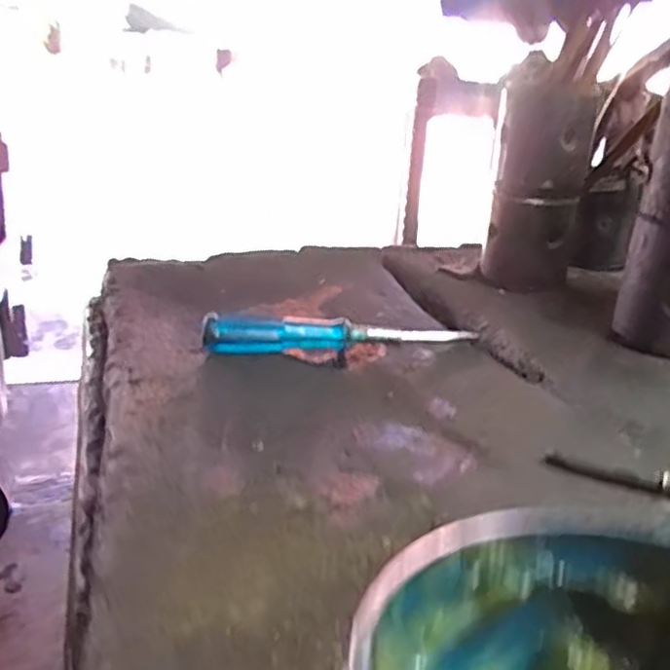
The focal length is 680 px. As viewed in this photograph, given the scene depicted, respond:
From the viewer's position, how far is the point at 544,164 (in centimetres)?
59.1

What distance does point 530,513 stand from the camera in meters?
0.137

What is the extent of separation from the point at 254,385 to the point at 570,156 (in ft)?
1.125

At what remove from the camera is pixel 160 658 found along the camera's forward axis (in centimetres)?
22.4

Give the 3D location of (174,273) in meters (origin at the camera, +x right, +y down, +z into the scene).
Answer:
(-0.156, -0.060, 0.666)

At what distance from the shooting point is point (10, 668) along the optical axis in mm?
1214

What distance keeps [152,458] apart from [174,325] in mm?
225

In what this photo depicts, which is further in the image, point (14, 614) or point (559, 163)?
point (14, 614)

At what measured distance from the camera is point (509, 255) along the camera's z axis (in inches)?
25.20

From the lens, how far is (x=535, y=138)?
22.97 inches

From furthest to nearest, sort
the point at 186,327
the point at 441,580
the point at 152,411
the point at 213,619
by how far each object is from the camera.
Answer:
1. the point at 186,327
2. the point at 152,411
3. the point at 213,619
4. the point at 441,580

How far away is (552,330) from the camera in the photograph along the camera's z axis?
52.7 centimetres

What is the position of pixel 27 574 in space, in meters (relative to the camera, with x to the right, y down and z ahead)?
(-0.665, 0.518, 1.482)

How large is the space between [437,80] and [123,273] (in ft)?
7.894

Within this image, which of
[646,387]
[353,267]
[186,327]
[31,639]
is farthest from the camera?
[31,639]

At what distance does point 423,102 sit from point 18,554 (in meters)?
2.196

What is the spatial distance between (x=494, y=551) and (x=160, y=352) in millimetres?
390

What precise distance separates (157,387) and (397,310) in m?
0.242

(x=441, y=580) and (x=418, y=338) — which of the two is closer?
(x=441, y=580)

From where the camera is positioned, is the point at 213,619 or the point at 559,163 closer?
the point at 213,619

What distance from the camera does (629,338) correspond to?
50.4 cm

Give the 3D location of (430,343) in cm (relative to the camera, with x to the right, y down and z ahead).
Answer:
(7.2, 0.6, 51.2)

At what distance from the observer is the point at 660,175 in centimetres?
46.6
